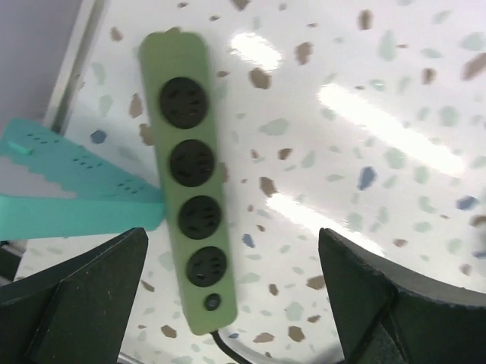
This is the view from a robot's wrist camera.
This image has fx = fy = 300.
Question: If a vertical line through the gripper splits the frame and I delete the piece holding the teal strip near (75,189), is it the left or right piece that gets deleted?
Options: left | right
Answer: left

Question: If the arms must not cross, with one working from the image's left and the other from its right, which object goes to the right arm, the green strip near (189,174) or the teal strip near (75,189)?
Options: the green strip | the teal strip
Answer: the green strip

